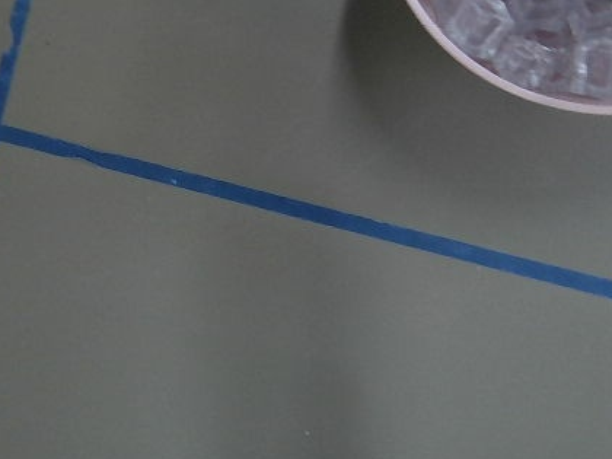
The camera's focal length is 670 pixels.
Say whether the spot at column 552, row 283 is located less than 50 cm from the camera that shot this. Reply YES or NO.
YES
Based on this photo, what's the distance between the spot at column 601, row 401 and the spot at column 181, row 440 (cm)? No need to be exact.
about 24 cm
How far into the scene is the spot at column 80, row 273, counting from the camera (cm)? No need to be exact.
about 40 cm
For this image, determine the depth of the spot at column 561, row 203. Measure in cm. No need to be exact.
about 37 cm
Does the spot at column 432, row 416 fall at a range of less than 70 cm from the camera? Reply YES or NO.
YES
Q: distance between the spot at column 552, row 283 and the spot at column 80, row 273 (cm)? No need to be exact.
about 27 cm
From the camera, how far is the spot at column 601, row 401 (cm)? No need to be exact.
about 38 cm
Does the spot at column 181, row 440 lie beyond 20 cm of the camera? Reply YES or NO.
YES
